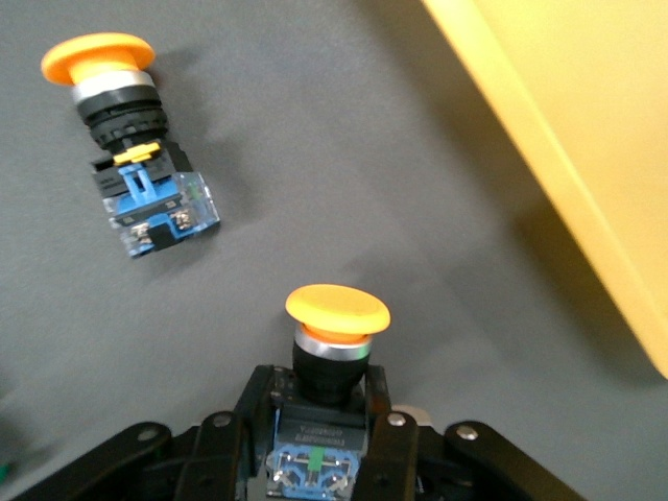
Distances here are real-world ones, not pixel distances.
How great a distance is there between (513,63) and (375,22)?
6.5cm

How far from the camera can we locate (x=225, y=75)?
175 millimetres

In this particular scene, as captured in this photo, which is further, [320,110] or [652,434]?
[652,434]

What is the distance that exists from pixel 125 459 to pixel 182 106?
13.9 centimetres

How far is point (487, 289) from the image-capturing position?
0.667ft

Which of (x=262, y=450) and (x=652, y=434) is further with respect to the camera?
(x=652, y=434)

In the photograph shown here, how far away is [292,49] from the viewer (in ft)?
0.576

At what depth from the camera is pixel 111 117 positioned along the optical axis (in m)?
0.145

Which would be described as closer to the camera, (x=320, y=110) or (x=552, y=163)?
(x=552, y=163)

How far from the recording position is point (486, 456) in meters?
0.099

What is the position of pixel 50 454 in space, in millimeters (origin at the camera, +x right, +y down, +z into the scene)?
(-143, 101, 199)

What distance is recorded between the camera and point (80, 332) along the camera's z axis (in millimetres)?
190

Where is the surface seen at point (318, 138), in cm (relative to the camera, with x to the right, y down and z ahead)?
(-0.8, -5.2, 18.3)

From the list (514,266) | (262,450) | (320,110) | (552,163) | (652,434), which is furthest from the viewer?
(652,434)

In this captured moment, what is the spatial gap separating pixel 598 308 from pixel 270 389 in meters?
0.174

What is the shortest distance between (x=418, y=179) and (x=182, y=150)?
4.12 inches

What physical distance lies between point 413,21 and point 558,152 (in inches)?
3.31

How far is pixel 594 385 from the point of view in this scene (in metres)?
0.219

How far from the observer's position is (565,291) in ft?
0.678

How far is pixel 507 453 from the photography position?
0.329 feet

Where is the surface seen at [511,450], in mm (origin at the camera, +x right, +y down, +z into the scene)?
(44, 50, 102)

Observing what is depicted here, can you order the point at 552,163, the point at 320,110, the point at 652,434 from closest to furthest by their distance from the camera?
the point at 552,163 < the point at 320,110 < the point at 652,434
